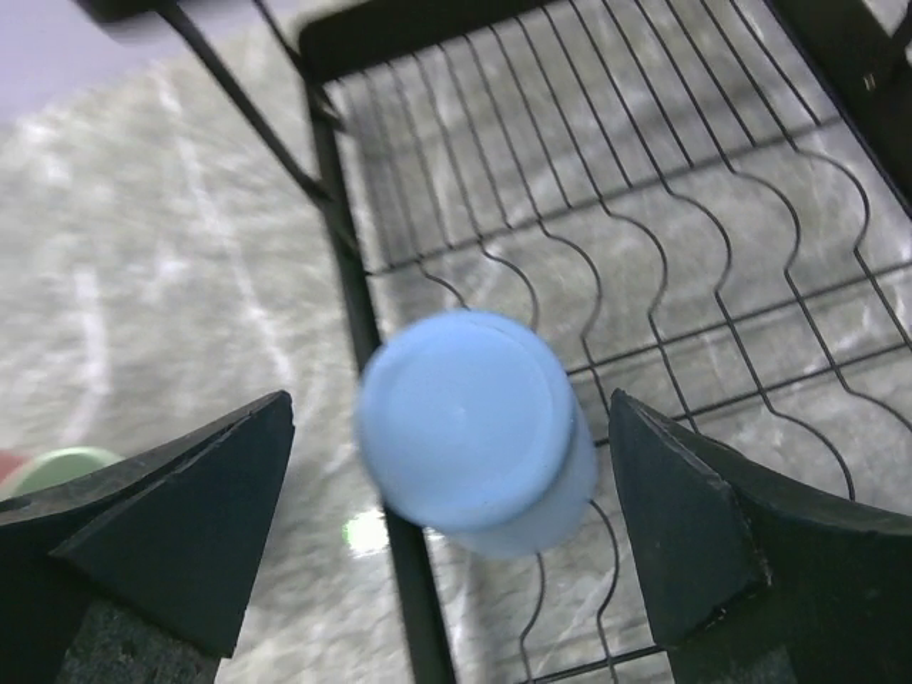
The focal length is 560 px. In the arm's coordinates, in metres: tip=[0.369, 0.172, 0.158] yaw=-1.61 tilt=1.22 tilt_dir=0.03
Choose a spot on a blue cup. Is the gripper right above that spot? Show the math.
Blue cup: at (476, 441)
Where the gripper would land: (448, 409)
Gap right in the image ≈ 0.007 m
Gap up in the image ≈ -0.009 m
Image right, in the arm's axes = (cos(yaw), sin(yaw)) = (cos(-1.61), sin(-1.61)) = (-0.039, -0.999)
Image up, in the arm's axes = (-sin(yaw), cos(yaw)) = (0.999, -0.039)
Move = gap right · image right + gap up · image up = 0.007 · (-0.039, -0.999) + (-0.009) · (0.999, -0.039) = (-0.009, -0.007) m
Target = tip + move = (0.369, 0.172) + (-0.009, -0.007) = (0.360, 0.165) m
Length of the move = √((-0.009)² + (-0.007)²) = 0.011 m
Lined up (within 0.02 m)? 0.011 < 0.02, so yes
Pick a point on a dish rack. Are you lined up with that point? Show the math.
Dish rack: at (663, 181)
Where the gripper would land: (448, 409)
Gap right in the image ≈ 0.092 m
Gap up in the image ≈ 0.165 m
Image right, in the arm's axes = (cos(yaw), sin(yaw)) = (cos(-1.61), sin(-1.61)) = (-0.039, -0.999)
Image up, in the arm's axes = (-sin(yaw), cos(yaw)) = (0.999, -0.039)
Move = gap right · image right + gap up · image up = 0.092 · (-0.039, -0.999) + 0.165 · (0.999, -0.039) = (0.161, -0.098) m
Target = tip + move = (0.369, 0.172) + (0.161, -0.098) = (0.530, 0.074) m
Length of the move = √(0.161² + (-0.098)²) = 0.188 m
Lined up (within 0.02 m)? 0.188 ≥ 0.02, so no
